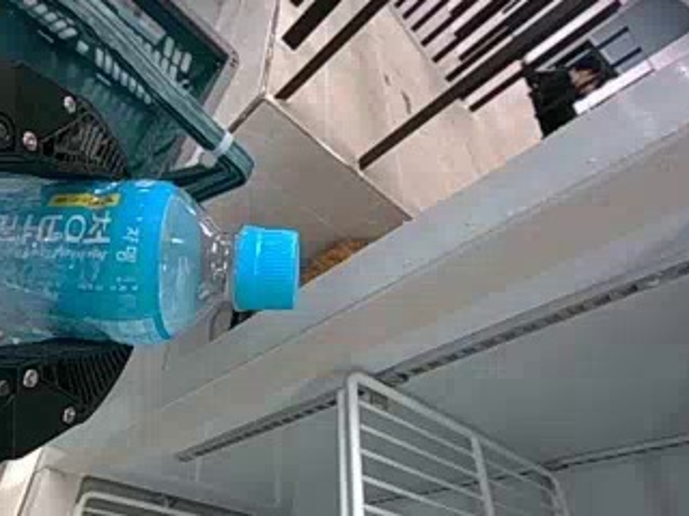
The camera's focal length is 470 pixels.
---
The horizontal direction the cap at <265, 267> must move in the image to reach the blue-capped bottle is left.
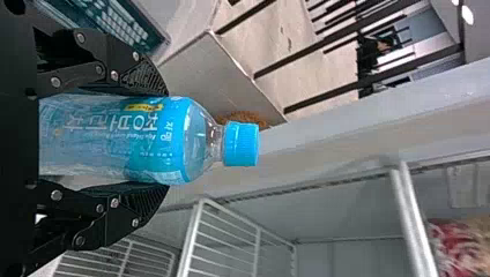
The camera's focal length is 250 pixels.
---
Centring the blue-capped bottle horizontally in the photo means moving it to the right.
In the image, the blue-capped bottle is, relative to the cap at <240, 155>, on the left.
